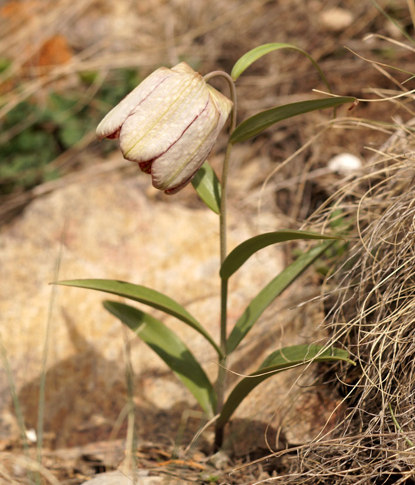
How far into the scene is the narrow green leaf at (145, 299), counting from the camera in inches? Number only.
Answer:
11.2
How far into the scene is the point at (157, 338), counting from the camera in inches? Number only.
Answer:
12.6
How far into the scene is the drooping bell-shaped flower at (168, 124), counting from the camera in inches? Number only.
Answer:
10.1
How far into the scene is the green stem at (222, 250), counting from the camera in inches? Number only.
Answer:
11.5
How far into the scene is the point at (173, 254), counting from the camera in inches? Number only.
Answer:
17.2
